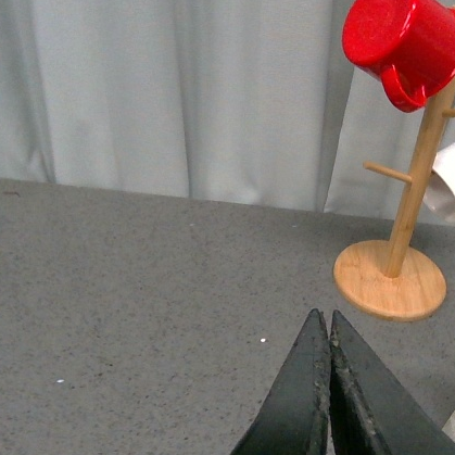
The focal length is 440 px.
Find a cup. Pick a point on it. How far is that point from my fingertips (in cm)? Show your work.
Where the fingertips would meet: at (323, 324), depth ≈ 10.2 cm
Cup: at (404, 38), depth ≈ 29.3 cm
Forward = object depth - fingertip depth = 29.3 - 10.2 = 19.1 cm
Right of the fingertips ≈ 7.4 cm
Down from the fingertips ≈ -15.9 cm
Distance = √(forward² + right² + down²) = √(19.1² + 7.4² + (-15.9)²) = 25.9 cm
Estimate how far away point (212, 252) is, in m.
0.533
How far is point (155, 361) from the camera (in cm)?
40.0
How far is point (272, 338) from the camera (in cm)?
43.1
